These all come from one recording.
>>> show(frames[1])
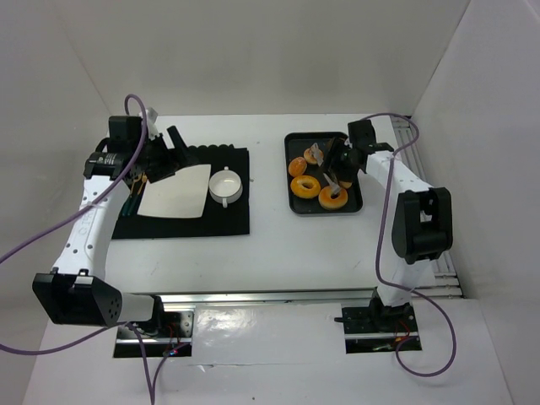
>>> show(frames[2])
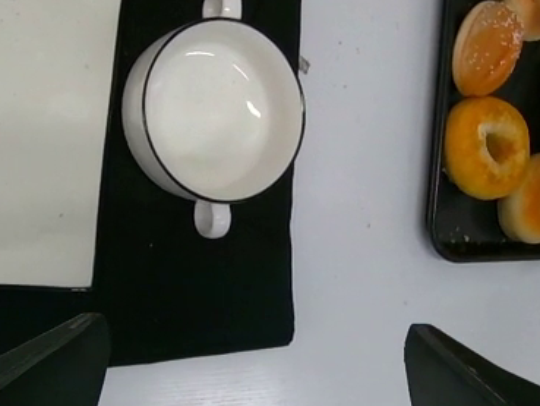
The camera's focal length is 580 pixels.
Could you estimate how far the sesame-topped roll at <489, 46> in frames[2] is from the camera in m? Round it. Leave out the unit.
0.45
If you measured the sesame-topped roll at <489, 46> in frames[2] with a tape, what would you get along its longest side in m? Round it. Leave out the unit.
0.08
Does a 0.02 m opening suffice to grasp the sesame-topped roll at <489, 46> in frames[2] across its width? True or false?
false
